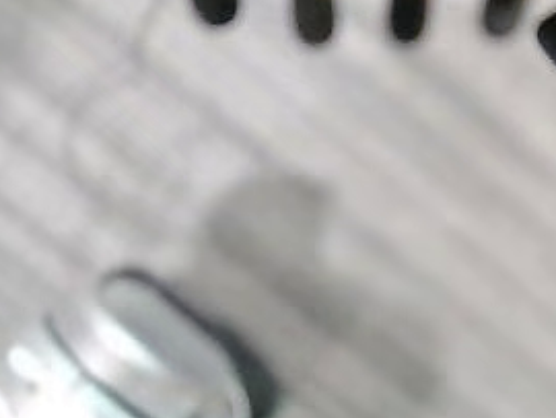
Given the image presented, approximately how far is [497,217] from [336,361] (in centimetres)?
23.0

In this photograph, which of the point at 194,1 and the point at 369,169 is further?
the point at 369,169

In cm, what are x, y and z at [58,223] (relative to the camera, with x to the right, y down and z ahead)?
(-18.5, 1.0, 55.6)

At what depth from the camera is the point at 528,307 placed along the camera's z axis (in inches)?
25.67

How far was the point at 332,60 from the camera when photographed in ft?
2.066

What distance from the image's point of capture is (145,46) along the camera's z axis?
0.589m

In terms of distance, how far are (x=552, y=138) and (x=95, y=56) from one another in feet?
1.614

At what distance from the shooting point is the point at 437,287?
63.3 cm

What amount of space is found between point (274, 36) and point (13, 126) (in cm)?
25.3

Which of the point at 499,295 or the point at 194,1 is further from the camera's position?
the point at 499,295

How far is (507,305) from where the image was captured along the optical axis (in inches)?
25.44

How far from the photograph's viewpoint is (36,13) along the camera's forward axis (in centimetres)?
57.1

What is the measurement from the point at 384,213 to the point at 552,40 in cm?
56.0

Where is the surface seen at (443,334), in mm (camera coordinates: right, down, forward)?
(170, 126, 629)

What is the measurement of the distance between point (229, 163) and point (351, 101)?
142 millimetres

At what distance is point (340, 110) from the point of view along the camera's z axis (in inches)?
24.74

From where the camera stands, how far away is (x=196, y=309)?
0.577 m

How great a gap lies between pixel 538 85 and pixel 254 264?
383mm

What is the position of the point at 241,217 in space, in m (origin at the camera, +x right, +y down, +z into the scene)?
(-0.032, 0.006, 0.596)

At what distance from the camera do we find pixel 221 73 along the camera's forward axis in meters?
0.603
